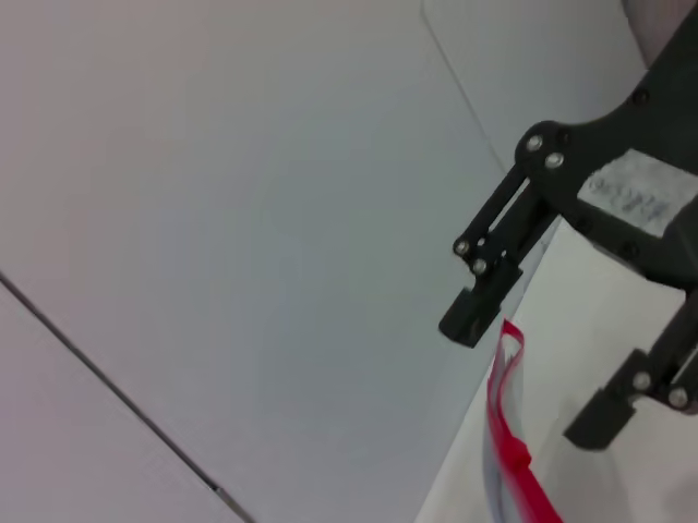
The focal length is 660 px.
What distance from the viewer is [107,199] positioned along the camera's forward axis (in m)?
0.348

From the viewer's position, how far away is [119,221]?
13.88 inches

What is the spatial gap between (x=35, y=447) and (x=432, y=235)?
0.333 meters

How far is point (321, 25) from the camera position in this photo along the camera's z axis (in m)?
0.466

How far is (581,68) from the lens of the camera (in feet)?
2.460

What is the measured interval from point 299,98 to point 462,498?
31.1 centimetres

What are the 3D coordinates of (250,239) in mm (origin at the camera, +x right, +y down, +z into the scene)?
(-57, -16, 412)

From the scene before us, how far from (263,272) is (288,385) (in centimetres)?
7.4

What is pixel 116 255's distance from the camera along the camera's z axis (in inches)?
13.78

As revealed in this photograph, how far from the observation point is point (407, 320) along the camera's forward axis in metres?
0.512

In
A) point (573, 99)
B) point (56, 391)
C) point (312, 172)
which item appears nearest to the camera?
point (56, 391)

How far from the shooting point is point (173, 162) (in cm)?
37.8

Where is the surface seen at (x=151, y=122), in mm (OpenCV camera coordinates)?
(-105, -79, 369)

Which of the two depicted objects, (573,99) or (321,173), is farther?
(573,99)

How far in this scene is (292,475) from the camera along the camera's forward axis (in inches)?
16.61

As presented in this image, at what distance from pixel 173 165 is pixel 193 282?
68mm

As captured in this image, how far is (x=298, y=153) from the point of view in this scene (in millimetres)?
444

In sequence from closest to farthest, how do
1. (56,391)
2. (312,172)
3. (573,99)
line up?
(56,391), (312,172), (573,99)

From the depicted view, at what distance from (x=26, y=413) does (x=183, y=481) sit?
0.314ft

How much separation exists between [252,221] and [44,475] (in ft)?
0.591

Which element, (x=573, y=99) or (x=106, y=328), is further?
(x=573, y=99)

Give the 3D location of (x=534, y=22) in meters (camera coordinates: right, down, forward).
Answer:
(0.196, -0.246, 0.680)
